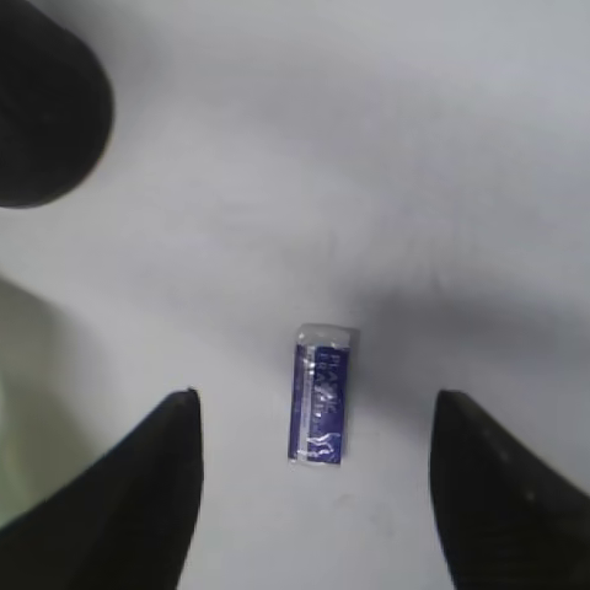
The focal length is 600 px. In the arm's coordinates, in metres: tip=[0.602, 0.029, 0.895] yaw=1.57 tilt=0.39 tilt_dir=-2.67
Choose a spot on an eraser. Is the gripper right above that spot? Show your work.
Eraser: pixel (322, 395)
Spot straight below the gripper: (366, 354)
Gap right in the picture ≈ -0.016 m
Gap up in the picture ≈ -0.015 m
Picture right, in the arm's axes = (cos(yaw), sin(yaw)) = (cos(1.57), sin(1.57)) = (0.001, 1.000)
Picture up, in the arm's axes = (-sin(yaw), cos(yaw)) = (-1.000, 0.001)
Move = gap right × picture right + gap up × picture up = -0.016 × (0.001, 1.000) + (-0.015) × (-1.000, 0.001) = (0.015, -0.016) m
Target = tip + move = (0.602, 0.029) + (0.015, -0.016) = (0.617, 0.013) m
Length of the move = √(0.015² + (-0.016)²) = 0.022 m
Lined up (within 0.02 m)? 0.022 ≥ 0.02, so no
